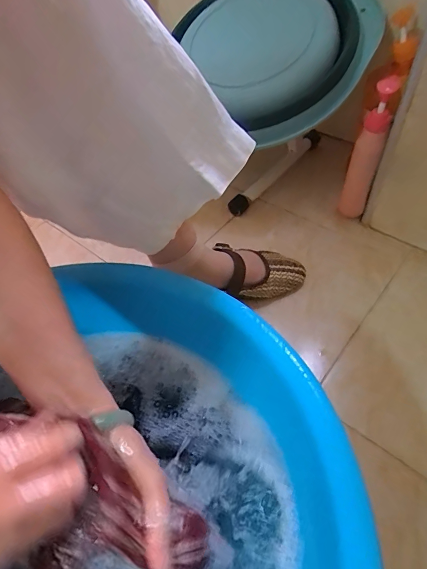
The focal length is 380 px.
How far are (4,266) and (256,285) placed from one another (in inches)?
13.95

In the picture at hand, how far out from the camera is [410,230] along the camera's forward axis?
638mm

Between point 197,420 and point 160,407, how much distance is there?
1.71 inches

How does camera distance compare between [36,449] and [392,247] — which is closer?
[36,449]

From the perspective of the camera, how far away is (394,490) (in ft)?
1.414

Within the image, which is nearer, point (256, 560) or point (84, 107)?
point (84, 107)

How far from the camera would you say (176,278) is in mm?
405

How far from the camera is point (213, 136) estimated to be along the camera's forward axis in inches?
12.05

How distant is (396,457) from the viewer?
0.443 metres

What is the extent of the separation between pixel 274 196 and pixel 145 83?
1.661ft

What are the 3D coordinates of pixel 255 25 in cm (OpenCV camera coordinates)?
(9.9, -60.6, 88.1)

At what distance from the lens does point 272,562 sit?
1.117 ft

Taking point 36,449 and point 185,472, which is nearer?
point 36,449

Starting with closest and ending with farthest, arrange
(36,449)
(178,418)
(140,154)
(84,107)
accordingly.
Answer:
(36,449) → (84,107) → (140,154) → (178,418)

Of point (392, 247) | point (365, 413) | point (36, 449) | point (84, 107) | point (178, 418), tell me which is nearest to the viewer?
point (36, 449)

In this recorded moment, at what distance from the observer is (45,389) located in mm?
300

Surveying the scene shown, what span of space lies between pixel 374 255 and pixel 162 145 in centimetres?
46.4

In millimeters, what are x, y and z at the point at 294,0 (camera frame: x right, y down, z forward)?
(154, -540, 717)

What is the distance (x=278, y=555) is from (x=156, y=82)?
0.405 meters

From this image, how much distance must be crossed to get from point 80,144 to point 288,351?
0.848ft

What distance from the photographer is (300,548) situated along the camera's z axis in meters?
0.328

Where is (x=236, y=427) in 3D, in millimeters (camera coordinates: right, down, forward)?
(25, 152, 401)

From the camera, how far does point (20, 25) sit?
248 mm
